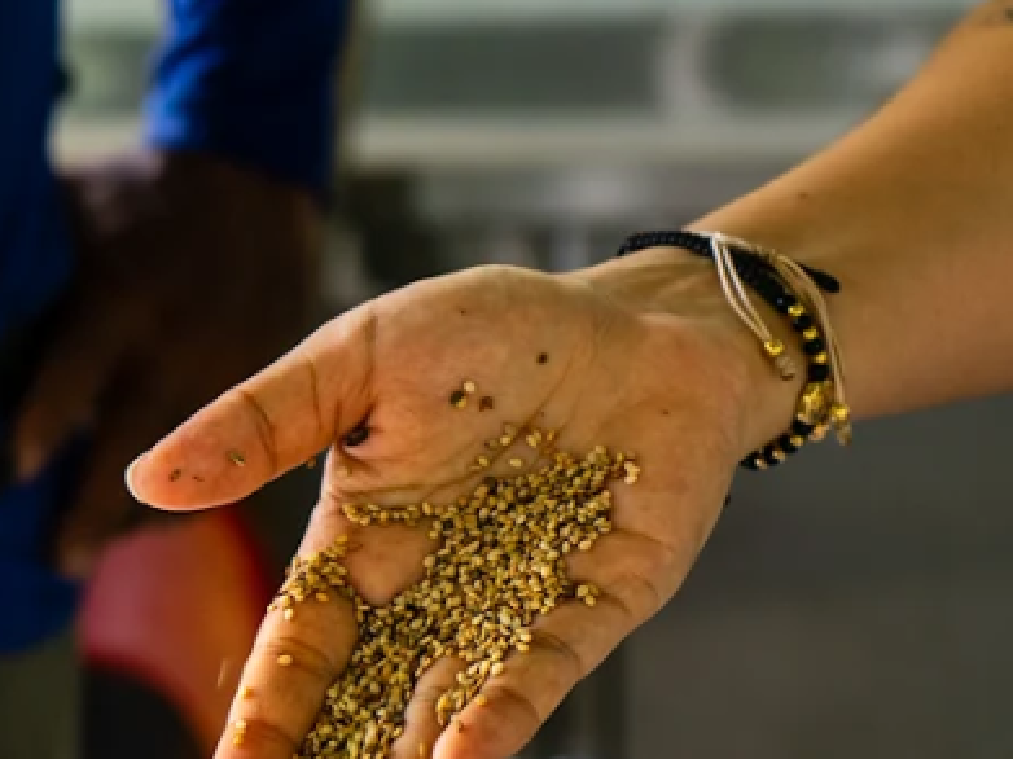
[request] What depth would a depth sensor at the camera report for the beaded bracelet @ x=799, y=314 in inches?
[reply] 30.8
